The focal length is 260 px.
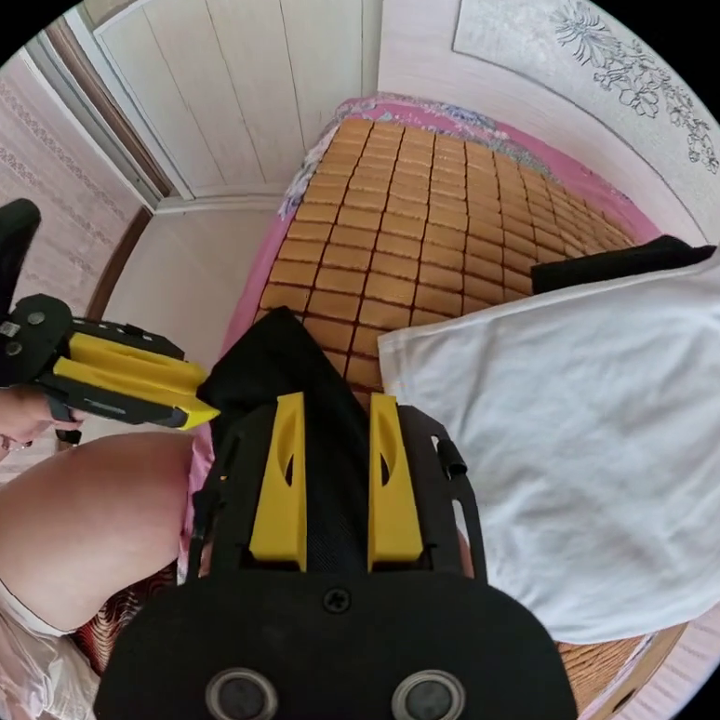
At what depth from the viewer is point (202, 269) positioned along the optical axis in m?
0.931

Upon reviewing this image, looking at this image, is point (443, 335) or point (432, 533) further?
point (443, 335)

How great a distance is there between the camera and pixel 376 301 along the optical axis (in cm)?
22.2

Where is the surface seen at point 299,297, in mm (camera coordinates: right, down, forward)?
(-53, -56, 224)

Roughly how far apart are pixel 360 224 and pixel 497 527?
0.929 ft

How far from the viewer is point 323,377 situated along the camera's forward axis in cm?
18.9

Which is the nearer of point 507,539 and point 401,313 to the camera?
point 507,539

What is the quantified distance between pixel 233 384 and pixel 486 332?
19.6cm

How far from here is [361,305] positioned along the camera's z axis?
222 millimetres

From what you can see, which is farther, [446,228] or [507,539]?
[446,228]

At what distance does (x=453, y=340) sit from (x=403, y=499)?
148 mm

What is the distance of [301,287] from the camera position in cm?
22.7

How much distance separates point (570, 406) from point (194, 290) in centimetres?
116.0

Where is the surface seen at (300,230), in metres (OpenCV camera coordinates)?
(-0.059, -0.134, 0.247)

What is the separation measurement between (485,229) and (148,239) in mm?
1509

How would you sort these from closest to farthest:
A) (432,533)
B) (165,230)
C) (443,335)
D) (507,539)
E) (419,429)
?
1. (432,533)
2. (419,429)
3. (507,539)
4. (443,335)
5. (165,230)

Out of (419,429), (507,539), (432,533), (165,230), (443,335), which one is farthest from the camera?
(165,230)

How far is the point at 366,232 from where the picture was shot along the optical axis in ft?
0.800

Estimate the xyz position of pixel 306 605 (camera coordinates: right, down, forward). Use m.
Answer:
(-0.010, 0.048, 0.036)

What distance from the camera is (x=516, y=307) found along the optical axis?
0.182 meters

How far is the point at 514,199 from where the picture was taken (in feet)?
0.869

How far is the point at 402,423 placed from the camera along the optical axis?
0.096 metres
